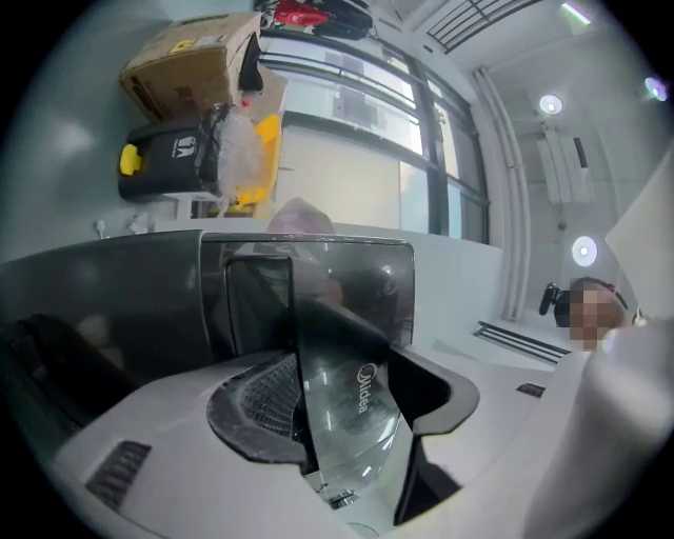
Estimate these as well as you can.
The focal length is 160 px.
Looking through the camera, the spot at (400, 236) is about 1.2 m away.
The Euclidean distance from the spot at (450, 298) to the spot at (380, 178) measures 1.5 m.
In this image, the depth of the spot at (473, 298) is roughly 1.9 m.
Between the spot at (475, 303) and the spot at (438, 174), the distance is 1.9 m.
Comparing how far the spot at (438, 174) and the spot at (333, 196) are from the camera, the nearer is the spot at (333, 196).
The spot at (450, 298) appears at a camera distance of 1.6 m.
